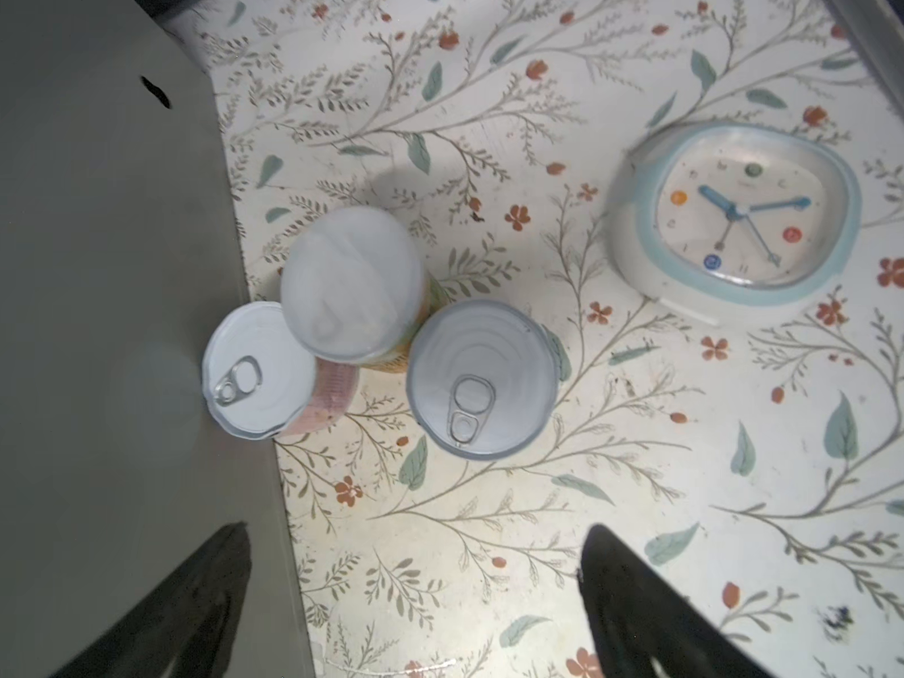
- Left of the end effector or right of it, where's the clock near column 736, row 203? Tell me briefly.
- Looks like right.
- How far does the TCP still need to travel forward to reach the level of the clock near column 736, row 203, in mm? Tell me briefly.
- Close to 144mm.
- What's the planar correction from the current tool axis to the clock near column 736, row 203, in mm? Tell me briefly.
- The gripper should go 172mm to the right and 52mm up.
